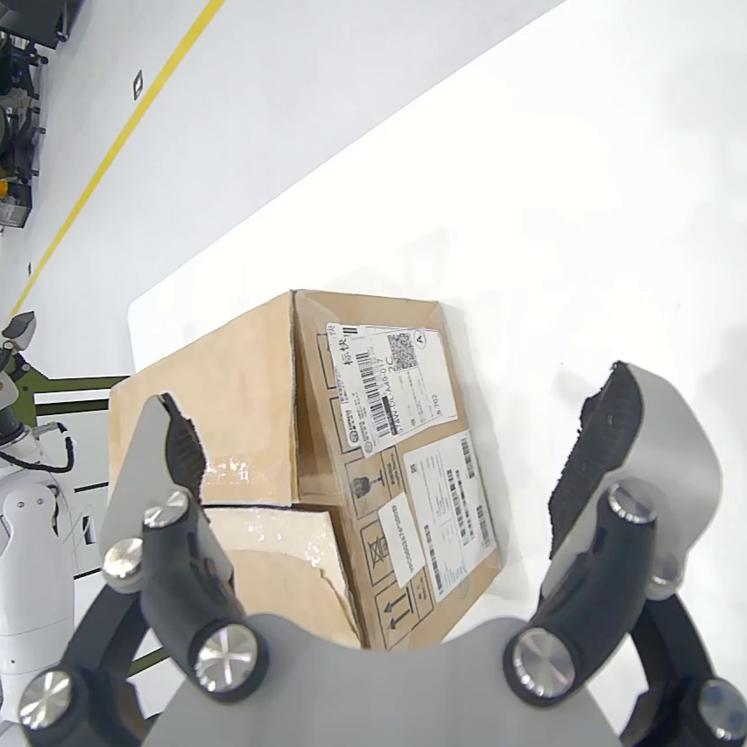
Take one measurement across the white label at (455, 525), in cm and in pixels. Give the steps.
Physical size ≈ 9.7 cm
Edge pixels: (435, 443), (467, 575)
Size in the image = √((467 - 435)² + (575 - 443)²) = 136 px
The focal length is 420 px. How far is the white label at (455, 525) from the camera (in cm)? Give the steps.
Depth = focal length · physical size / size in the image = 420 · 9.7 / 136 = 30.0 cm
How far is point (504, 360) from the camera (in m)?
0.335
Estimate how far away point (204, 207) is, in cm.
180.0
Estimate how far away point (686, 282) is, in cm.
25.2
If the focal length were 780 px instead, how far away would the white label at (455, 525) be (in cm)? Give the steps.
Depth = focal length · physical size / size in the image = 780 · 9.7 / 136 = 55.6 cm
